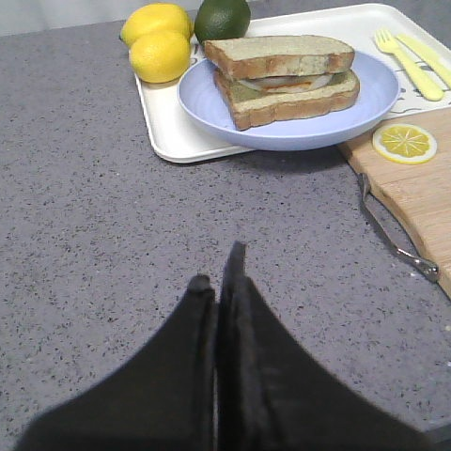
length the sandwich located at 272,79 please
No need to be exact.

That's around 0.14 m.

